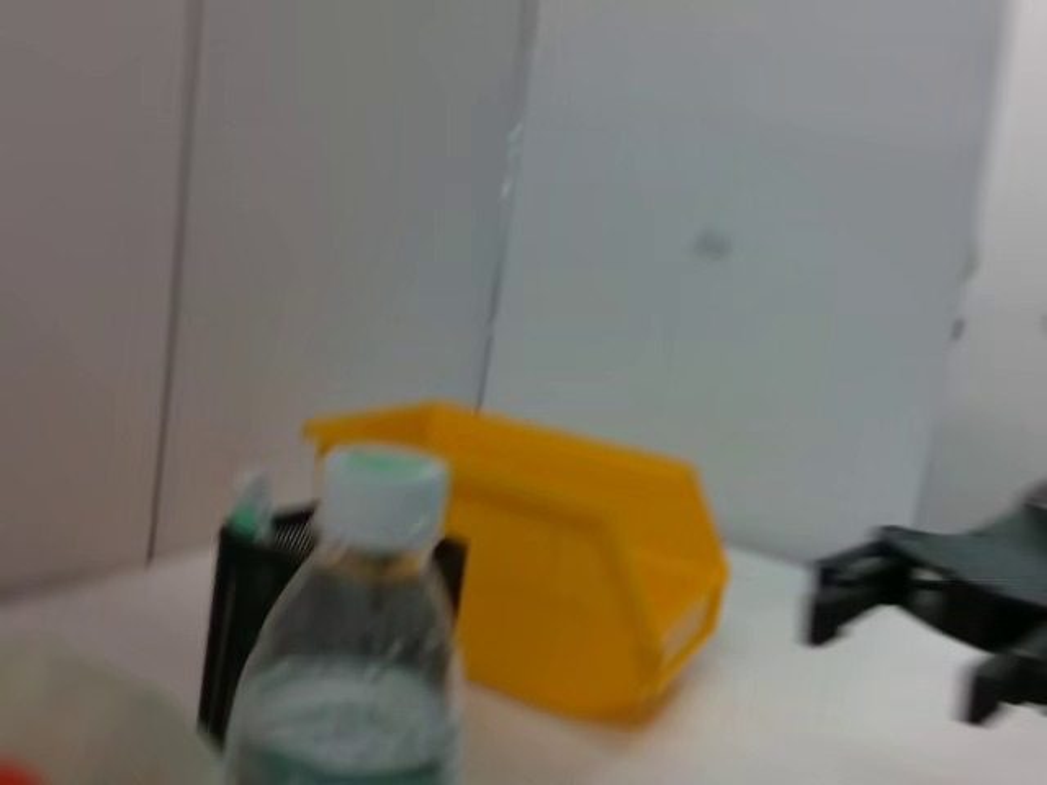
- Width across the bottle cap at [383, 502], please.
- Somewhere near 0.030m.
